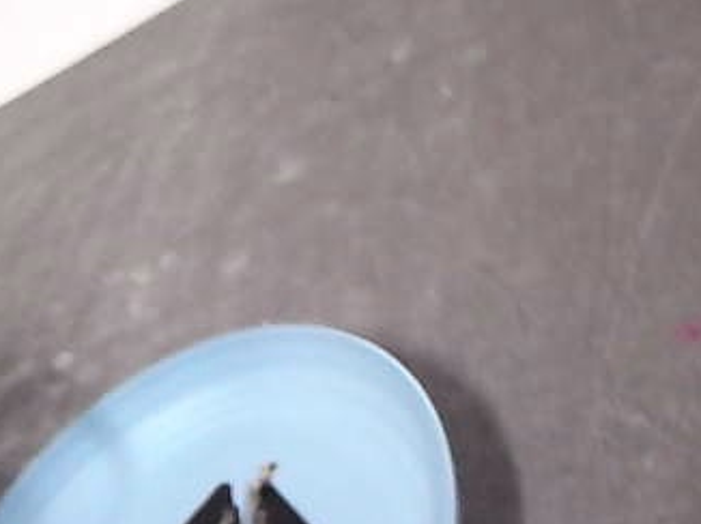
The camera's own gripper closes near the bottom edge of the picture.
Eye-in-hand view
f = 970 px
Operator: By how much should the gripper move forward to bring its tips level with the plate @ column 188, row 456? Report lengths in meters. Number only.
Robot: 0.204
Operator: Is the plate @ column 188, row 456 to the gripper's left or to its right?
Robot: left
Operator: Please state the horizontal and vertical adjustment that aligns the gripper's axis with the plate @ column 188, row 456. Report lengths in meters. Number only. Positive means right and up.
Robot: [-0.021, -0.106]
